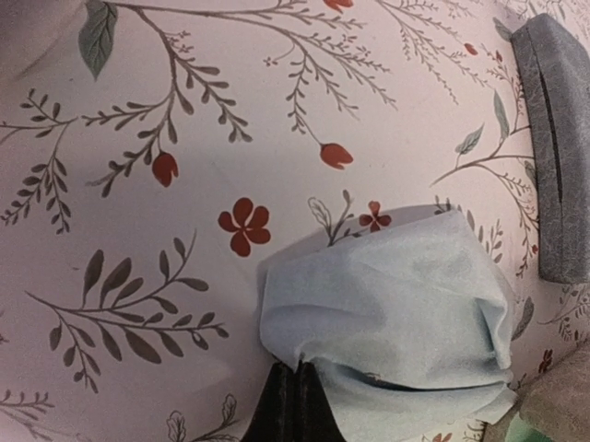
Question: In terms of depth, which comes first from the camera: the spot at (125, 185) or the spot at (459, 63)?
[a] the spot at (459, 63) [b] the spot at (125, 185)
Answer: b

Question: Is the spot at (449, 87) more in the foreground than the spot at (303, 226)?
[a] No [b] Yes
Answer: a

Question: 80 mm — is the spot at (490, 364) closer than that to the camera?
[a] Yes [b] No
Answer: b

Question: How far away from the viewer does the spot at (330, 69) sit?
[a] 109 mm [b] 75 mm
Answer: a

